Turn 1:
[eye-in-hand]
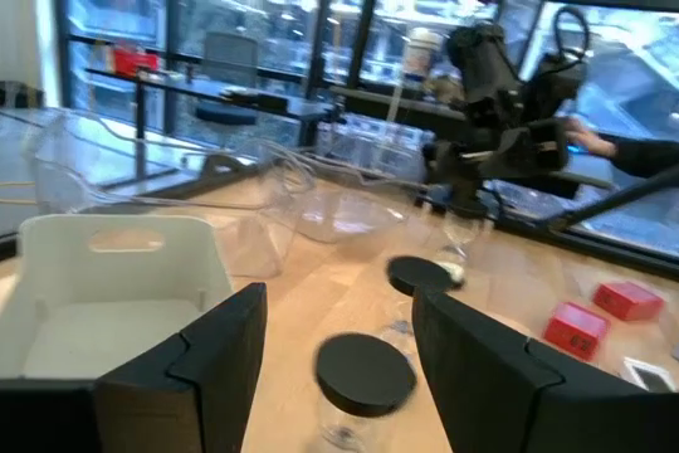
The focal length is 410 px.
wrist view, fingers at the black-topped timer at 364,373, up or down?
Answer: The gripper should go down.
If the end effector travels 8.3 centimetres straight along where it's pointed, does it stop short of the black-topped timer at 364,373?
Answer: no
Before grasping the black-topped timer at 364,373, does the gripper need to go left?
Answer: no
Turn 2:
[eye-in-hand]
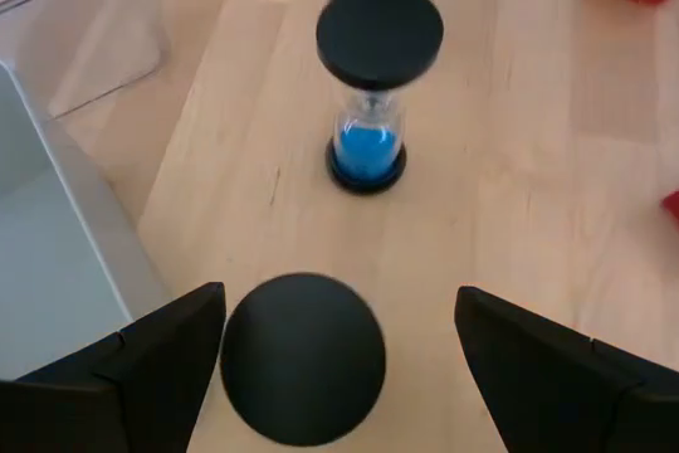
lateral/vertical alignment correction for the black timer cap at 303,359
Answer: Adjust 0.9 centimetres to the left and 1.5 centimetres down.
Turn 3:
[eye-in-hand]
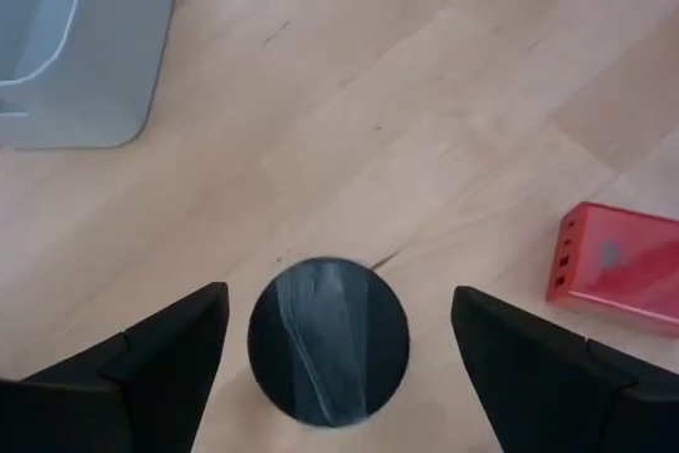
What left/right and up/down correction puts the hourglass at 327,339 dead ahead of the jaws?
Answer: The offset is 0.3 centimetres to the left and 1.2 centimetres down.
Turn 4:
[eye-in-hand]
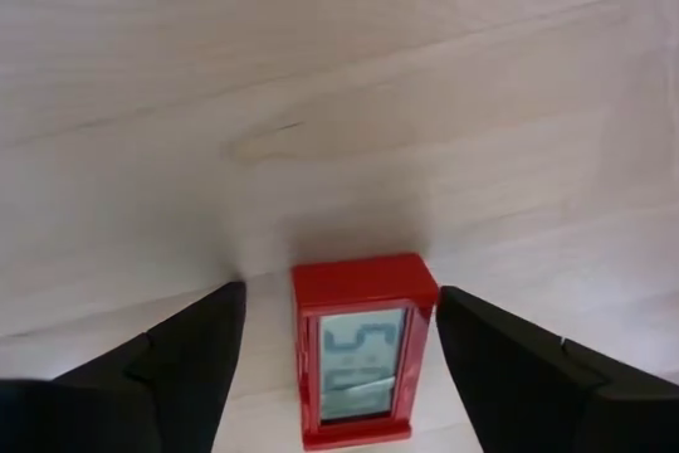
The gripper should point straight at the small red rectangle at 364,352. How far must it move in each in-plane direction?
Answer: 0.7 centimetres to the right and 1.2 centimetres down.
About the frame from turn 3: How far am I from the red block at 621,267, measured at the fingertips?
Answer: Around 14.0 centimetres to the red block at 621,267.
